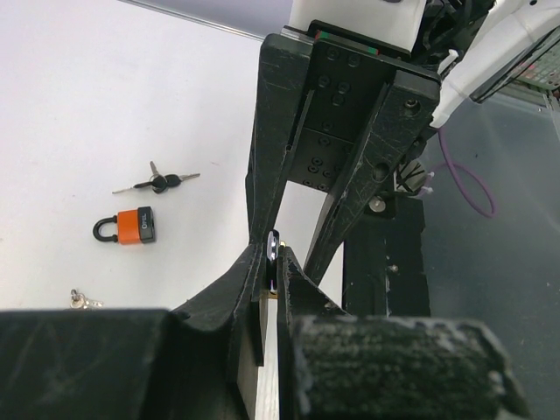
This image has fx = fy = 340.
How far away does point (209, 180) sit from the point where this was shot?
Depth: 50.5 centimeters.
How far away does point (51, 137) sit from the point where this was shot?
Depth: 47.3 centimeters.
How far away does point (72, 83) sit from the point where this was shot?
Depth: 51.9 centimeters.
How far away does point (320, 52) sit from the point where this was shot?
Depth: 15.3 centimeters.
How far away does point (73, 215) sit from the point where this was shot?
Depth: 43.6 centimeters.
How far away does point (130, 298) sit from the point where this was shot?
Depth: 41.2 centimeters.
